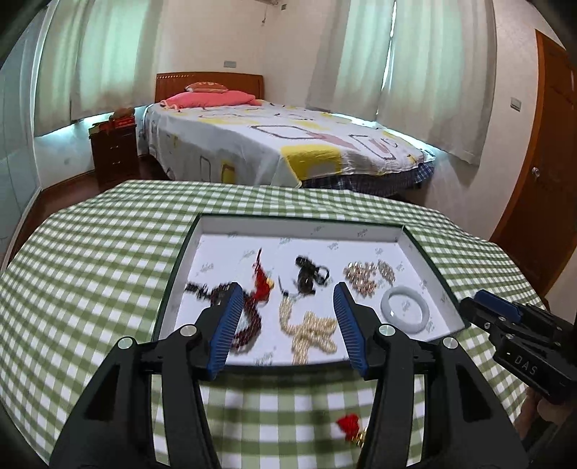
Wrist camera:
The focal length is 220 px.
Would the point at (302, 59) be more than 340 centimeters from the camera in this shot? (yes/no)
no
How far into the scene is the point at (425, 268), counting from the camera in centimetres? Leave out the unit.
27.7
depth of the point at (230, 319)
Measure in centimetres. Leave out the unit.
9.4
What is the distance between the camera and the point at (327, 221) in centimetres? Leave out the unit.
32.3
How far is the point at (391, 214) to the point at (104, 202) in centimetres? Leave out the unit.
64.8
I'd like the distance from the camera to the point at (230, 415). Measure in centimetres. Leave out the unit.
12.7
